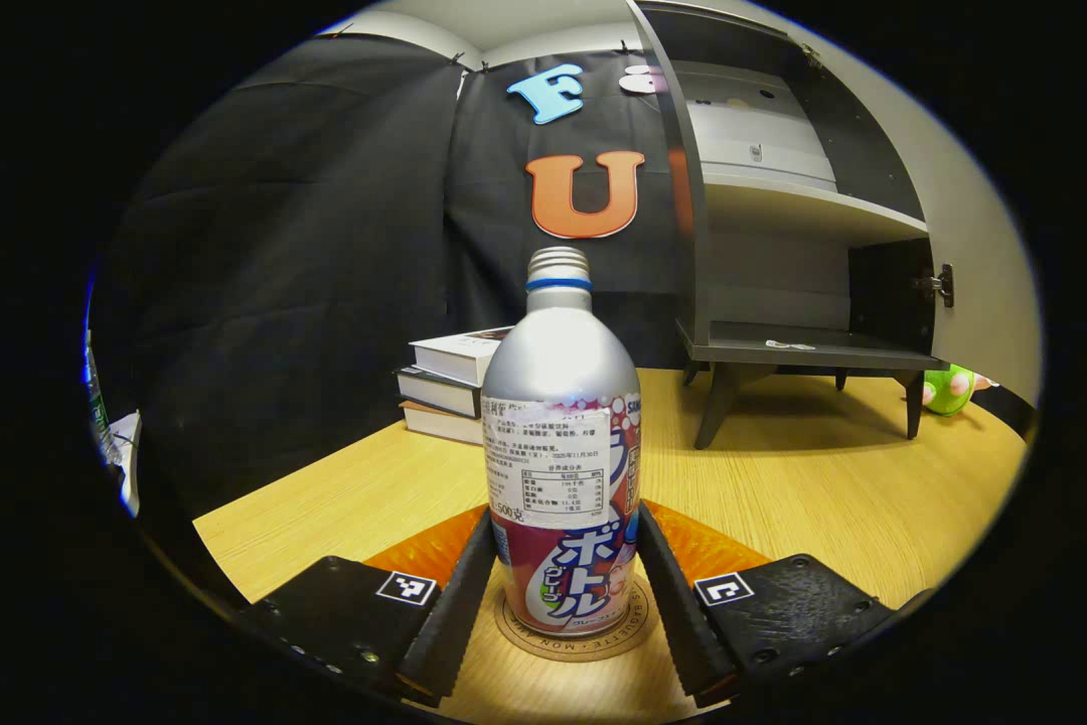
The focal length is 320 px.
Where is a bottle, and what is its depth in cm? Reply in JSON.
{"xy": [563, 386], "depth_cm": 9.4}
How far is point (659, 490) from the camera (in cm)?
27.0
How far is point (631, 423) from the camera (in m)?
0.10
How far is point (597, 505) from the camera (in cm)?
9.2
